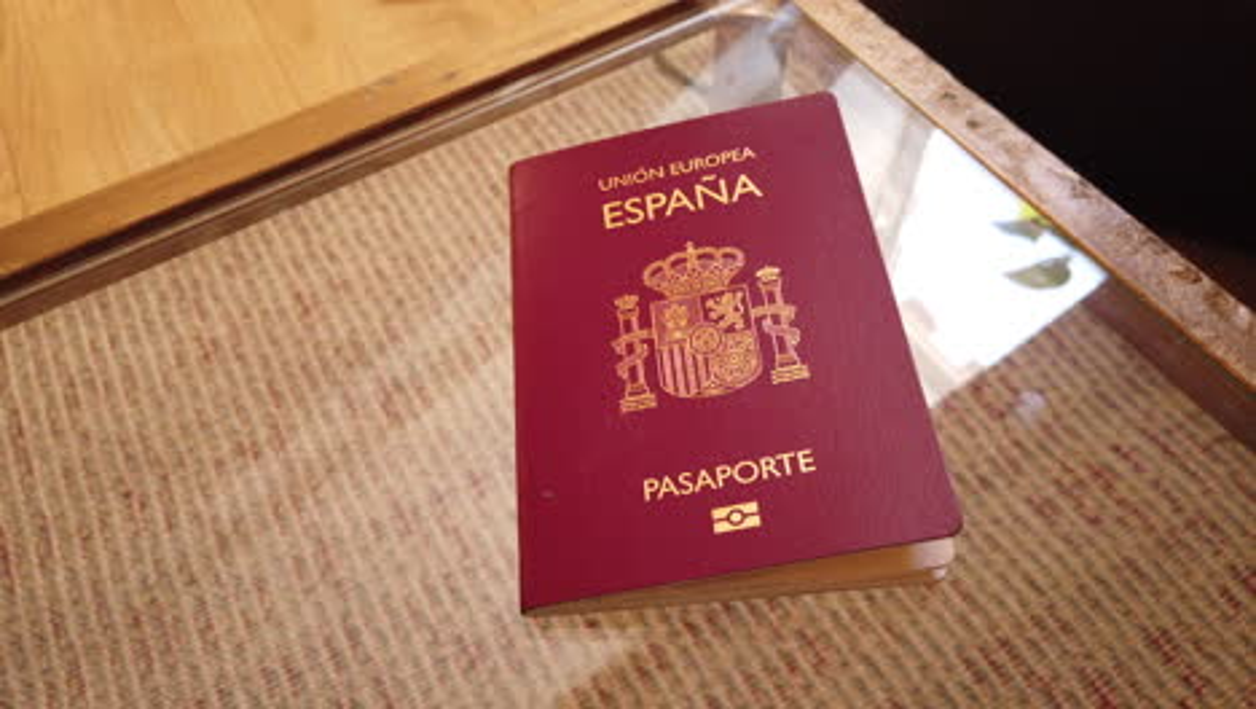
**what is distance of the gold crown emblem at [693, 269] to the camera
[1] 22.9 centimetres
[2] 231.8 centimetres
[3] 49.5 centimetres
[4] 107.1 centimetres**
1

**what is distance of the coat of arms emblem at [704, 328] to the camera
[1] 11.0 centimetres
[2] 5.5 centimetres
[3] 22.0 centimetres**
3

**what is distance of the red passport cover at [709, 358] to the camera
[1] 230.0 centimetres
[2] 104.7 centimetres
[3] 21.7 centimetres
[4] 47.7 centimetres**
3

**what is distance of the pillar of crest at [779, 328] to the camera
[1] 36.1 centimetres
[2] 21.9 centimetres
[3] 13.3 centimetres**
2

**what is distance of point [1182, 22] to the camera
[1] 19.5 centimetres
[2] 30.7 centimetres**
2

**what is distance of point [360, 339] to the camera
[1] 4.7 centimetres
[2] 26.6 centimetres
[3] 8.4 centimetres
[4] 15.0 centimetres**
2

